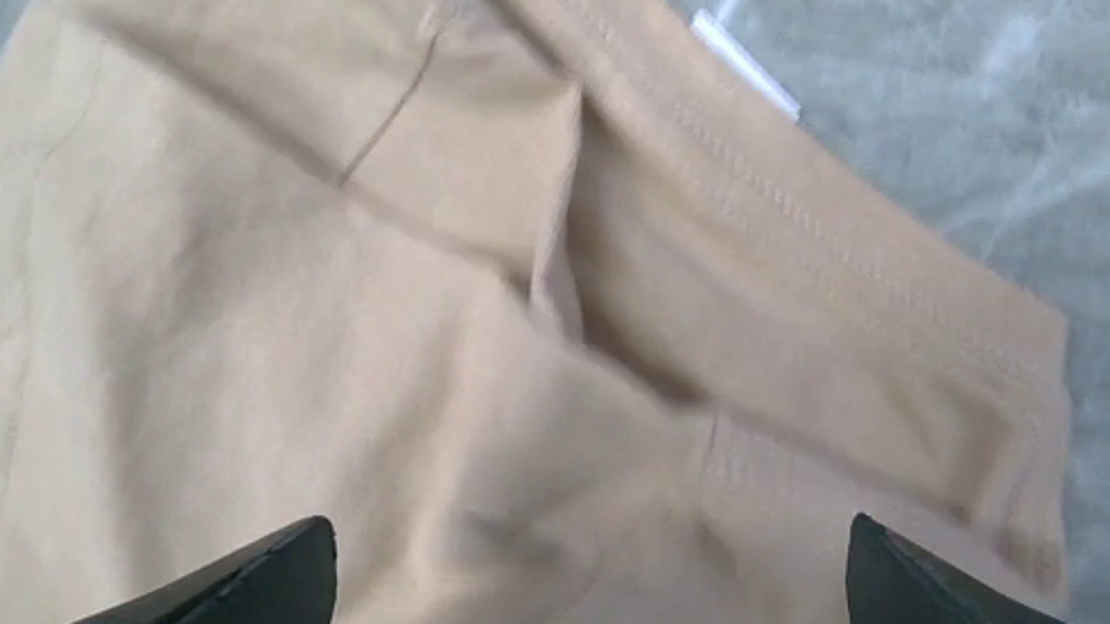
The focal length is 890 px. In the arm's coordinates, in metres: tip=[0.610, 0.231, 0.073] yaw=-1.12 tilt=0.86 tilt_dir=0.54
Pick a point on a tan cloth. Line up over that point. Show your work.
Tan cloth: pixel (351, 206)
Going straight down, the gripper lands at: (618, 509)
Gap right in the picture ≈ -0.059 m
Gap up in the picture ≈ 0.066 m
Picture right, in the arm's axes = (cos(yaw), sin(yaw)) = (cos(-1.12), sin(-1.12)) = (0.436, -0.900)
Picture up, in the arm's axes = (-sin(yaw), cos(yaw)) = (0.900, 0.436)
Move = gap right × picture right + gap up × picture up = -0.059 × (0.436, -0.900) + 0.066 × (0.900, 0.436) = (0.034, 0.082) m
Target = tip + move = (0.610, 0.231) + (0.034, 0.082) = (0.644, 0.313) m
Distance to move = √(0.034² + 0.082²) = 0.089 m
Lined up to begin with (within 0.02 m)? 0.089 ≥ 0.02, so no
